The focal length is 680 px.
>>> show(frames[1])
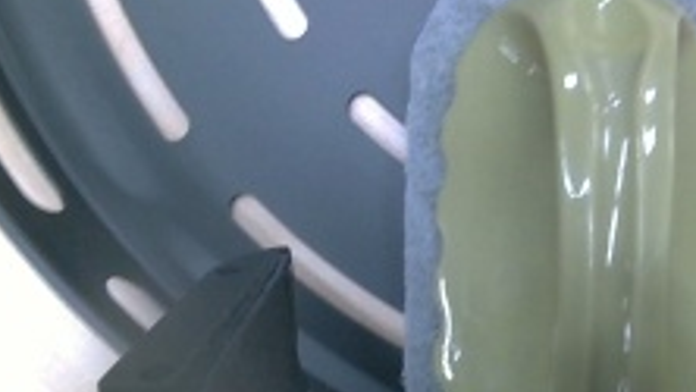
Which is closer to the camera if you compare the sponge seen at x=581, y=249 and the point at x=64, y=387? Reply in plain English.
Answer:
The sponge seen at x=581, y=249, it seems.
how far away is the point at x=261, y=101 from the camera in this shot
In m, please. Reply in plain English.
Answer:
That's 0.184 m.
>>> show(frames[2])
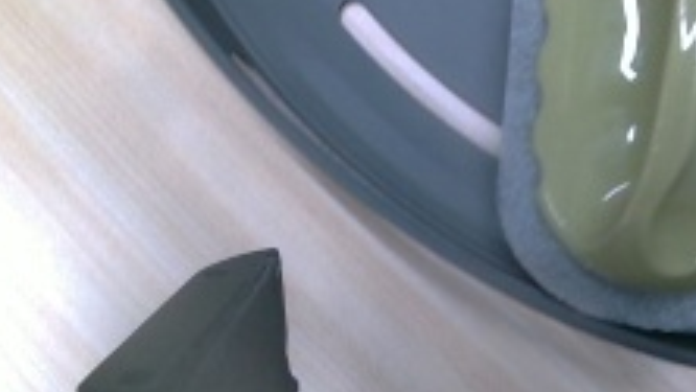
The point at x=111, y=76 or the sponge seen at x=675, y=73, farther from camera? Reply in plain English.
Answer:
It would be the point at x=111, y=76.
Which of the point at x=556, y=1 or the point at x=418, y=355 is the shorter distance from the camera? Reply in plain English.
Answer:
It's the point at x=556, y=1.
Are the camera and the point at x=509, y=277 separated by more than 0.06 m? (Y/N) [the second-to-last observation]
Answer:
Y.
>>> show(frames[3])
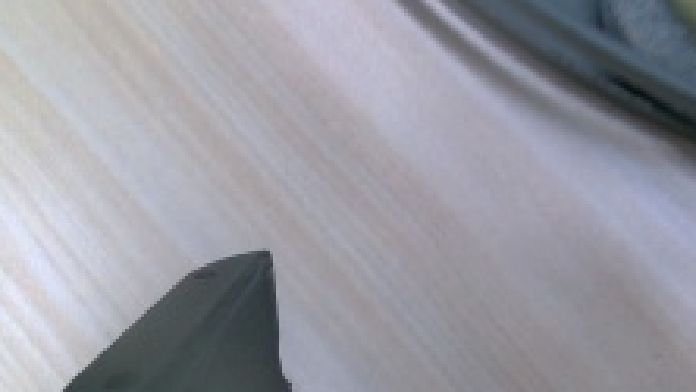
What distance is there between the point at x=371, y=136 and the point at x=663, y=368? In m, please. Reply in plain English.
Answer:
About 0.091 m, straight-line.
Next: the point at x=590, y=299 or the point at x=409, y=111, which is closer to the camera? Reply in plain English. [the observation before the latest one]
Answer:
The point at x=590, y=299, it seems.
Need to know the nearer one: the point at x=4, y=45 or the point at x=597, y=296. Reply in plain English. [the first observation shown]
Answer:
the point at x=597, y=296
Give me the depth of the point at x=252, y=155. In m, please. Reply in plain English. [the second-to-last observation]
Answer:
0.202 m or so.
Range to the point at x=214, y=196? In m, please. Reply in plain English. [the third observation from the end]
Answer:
The depth is 0.186 m.
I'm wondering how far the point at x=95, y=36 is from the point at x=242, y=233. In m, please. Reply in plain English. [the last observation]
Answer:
0.063 m or so.
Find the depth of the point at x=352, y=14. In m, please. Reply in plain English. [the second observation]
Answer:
I'd say 0.196 m.
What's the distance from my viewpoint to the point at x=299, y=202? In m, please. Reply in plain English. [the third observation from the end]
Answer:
0.182 m from the camera.
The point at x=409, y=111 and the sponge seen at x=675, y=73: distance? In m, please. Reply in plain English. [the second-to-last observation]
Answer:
Just about 0.077 m.
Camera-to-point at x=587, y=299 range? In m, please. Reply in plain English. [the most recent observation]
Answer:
The depth is 0.157 m.
